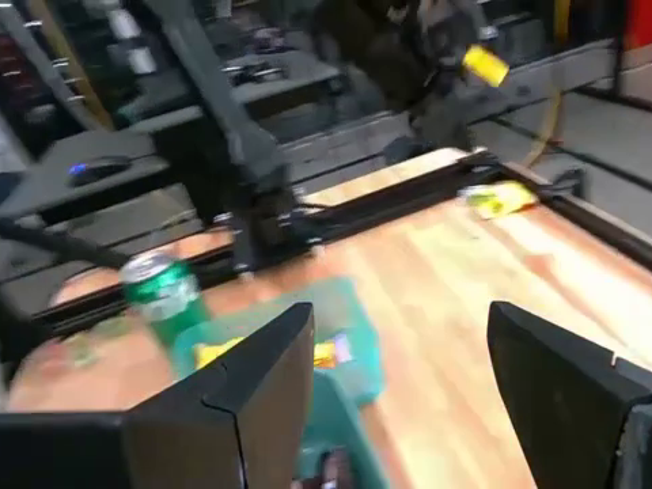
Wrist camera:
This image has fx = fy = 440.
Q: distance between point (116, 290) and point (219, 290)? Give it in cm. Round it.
17 cm
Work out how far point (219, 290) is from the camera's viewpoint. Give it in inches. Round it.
25 in
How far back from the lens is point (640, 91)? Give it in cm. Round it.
294 cm
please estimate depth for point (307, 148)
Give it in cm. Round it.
360 cm
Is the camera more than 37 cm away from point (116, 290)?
yes
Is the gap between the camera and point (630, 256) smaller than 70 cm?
yes
